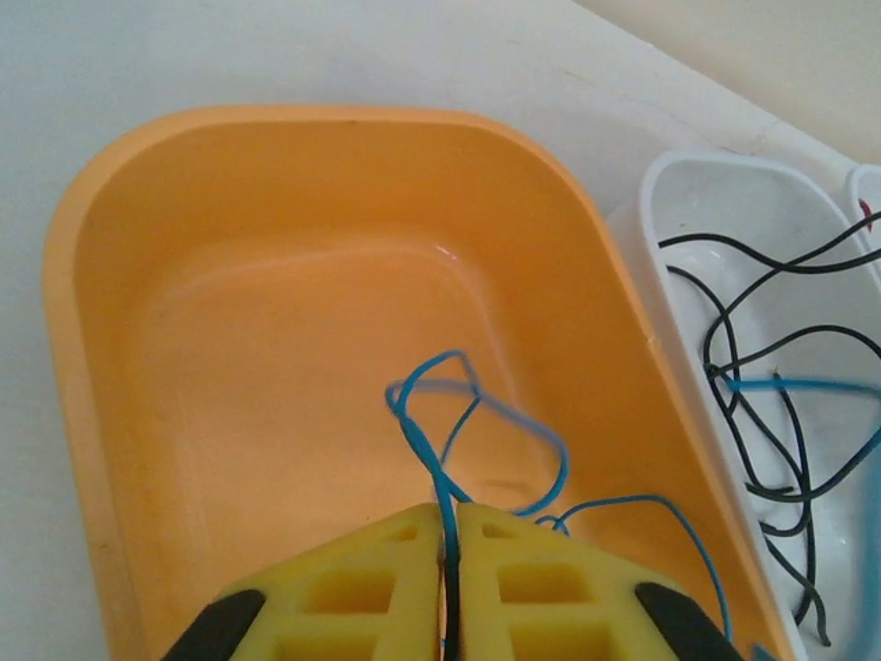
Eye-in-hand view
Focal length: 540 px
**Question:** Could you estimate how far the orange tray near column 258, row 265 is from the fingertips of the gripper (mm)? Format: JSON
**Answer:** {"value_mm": 127}

